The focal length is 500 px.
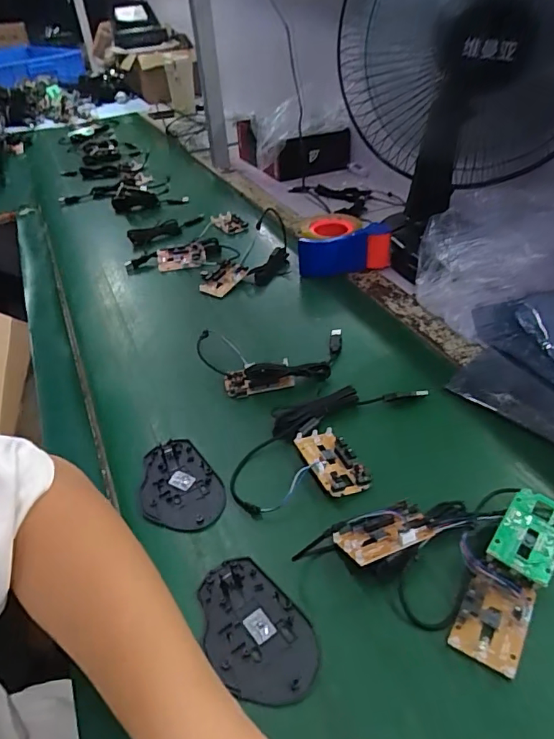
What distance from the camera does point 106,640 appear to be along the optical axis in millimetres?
269

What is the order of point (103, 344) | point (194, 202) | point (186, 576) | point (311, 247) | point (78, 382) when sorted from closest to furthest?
point (186, 576)
point (78, 382)
point (103, 344)
point (311, 247)
point (194, 202)

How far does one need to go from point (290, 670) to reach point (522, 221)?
60.2 centimetres

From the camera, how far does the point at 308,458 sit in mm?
482

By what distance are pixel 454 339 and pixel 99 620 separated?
523 mm

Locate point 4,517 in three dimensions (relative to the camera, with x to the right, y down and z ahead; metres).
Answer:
(-0.156, 0.085, 0.284)

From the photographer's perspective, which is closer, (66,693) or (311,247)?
(66,693)

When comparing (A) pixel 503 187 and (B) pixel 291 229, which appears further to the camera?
(B) pixel 291 229

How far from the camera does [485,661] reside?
1.119 ft

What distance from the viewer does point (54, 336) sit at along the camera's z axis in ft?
2.289

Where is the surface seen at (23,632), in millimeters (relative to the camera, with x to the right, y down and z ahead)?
(-255, 265, 500)

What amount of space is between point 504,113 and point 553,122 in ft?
0.200

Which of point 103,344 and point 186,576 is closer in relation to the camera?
point 186,576

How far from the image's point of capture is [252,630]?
365 millimetres

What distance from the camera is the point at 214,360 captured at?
602 millimetres

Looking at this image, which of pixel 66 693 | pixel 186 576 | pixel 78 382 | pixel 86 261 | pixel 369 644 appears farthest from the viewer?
pixel 86 261

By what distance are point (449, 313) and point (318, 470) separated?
33.0cm

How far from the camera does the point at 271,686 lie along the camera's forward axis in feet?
1.113

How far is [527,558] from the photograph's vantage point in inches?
14.82

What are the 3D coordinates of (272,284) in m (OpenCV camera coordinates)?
(-0.006, -0.136, 0.797)

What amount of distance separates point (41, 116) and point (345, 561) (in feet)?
7.504

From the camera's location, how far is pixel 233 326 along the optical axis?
2.328 feet

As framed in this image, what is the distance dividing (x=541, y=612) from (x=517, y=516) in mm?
70
